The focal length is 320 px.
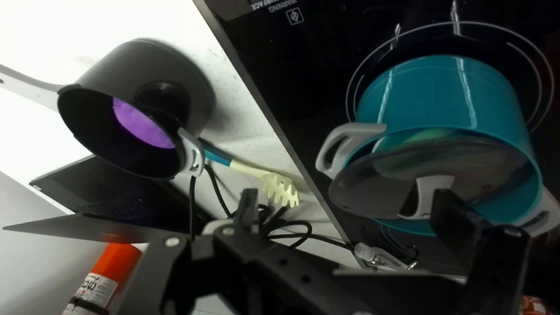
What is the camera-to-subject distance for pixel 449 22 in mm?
202

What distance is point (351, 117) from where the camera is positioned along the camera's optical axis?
28.5 cm

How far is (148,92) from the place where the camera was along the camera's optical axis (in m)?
0.256

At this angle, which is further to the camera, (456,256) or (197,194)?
(197,194)

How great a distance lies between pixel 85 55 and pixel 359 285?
0.352m

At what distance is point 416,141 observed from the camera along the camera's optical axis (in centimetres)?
16.4

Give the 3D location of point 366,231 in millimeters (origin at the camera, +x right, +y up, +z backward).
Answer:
(113, -98, -428)

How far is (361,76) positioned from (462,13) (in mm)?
76

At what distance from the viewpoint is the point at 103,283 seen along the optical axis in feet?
2.496

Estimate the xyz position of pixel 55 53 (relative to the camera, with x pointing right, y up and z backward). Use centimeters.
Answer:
(-23.6, 10.9, -33.5)

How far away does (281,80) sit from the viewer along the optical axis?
276 millimetres

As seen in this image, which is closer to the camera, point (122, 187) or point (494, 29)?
point (494, 29)

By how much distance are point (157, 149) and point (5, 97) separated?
28.6 centimetres

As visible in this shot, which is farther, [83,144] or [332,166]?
[83,144]

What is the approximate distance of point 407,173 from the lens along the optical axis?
17.4 cm

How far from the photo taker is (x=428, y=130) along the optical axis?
17.2cm

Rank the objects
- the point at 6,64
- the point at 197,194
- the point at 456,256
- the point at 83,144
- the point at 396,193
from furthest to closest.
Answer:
the point at 197,194
the point at 6,64
the point at 83,144
the point at 396,193
the point at 456,256

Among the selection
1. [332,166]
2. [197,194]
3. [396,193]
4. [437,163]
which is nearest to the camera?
[437,163]

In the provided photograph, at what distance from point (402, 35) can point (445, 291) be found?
0.180 meters

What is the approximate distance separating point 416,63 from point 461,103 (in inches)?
2.00

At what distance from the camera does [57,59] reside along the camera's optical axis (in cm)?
34.3

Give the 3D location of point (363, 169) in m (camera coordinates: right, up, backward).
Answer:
(0.046, -0.007, -0.178)

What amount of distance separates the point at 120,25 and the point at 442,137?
10.86 inches
